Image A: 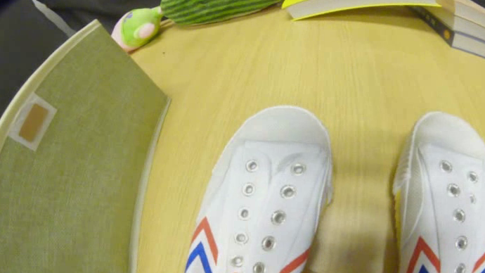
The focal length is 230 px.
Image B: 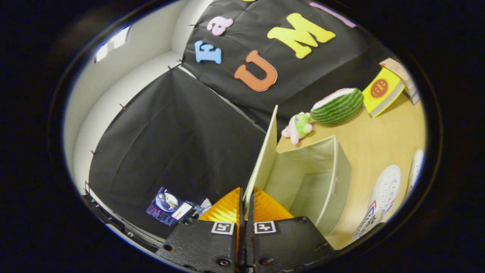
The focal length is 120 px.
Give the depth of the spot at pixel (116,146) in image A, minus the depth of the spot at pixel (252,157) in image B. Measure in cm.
-95 cm
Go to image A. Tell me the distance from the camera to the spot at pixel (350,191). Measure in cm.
about 15 cm
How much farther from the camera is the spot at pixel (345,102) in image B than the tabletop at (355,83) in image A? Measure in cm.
13 cm
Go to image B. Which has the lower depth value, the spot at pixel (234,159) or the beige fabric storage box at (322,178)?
the beige fabric storage box at (322,178)
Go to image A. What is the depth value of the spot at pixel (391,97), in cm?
about 20 cm
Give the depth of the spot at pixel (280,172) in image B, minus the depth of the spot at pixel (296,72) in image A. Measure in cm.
9 cm
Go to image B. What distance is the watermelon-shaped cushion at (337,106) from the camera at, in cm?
about 38 cm
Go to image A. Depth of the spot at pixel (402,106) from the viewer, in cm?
about 19 cm
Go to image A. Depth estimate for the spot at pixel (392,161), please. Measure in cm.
about 16 cm
